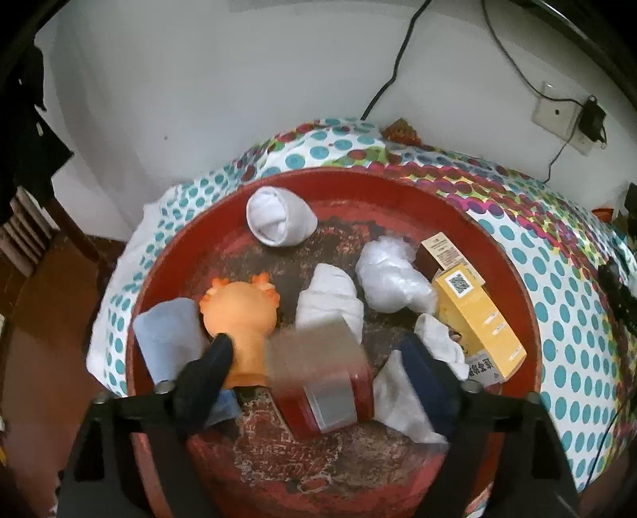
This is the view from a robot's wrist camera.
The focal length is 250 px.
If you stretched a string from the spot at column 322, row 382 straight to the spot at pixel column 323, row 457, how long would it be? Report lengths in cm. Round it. 9 cm.
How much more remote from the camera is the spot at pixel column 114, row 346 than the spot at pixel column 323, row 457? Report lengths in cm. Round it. 15 cm.
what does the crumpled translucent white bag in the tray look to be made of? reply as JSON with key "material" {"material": "plastic"}
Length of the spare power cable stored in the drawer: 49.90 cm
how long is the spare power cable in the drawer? The spare power cable is 49.90 cm long.
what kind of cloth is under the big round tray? The tray sits on a white cloth with a colourful dotted pattern.
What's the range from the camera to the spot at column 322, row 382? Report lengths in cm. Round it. 10 cm.
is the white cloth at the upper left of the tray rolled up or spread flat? It's rolled up.
